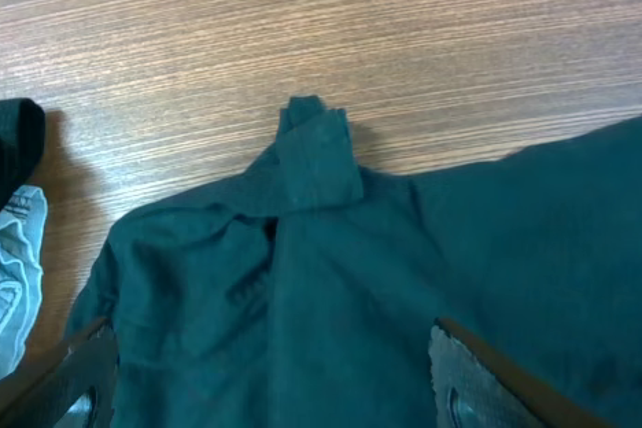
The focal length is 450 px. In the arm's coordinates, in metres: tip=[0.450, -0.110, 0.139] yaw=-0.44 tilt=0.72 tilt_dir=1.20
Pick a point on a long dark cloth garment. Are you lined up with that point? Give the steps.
Long dark cloth garment: at (273, 284)
Going straight down, the gripper lands at: (288, 319)
Error right in the picture: about -0.008 m
Error up in the picture: about 0.017 m
Picture right, in the arm's axes = (cos(yaw), sin(yaw)) = (cos(-0.44), sin(-0.44)) = (0.905, -0.426)
Picture up, in the arm's axes = (-sin(yaw), cos(yaw)) = (0.426, 0.905)
Move = error right * picture right + error up * picture up = -0.008 * (0.905, -0.426) + 0.017 * (0.426, 0.905) = (0.000, 0.019) m
Goal = tip + move = (0.450, -0.110) + (0.000, 0.019) = (0.450, -0.091) m
Length of the move = sqrt(0.000^2 + 0.019^2) = 0.019 m
Lined up (within 0.02 m)? 0.019 < 0.02, so yes
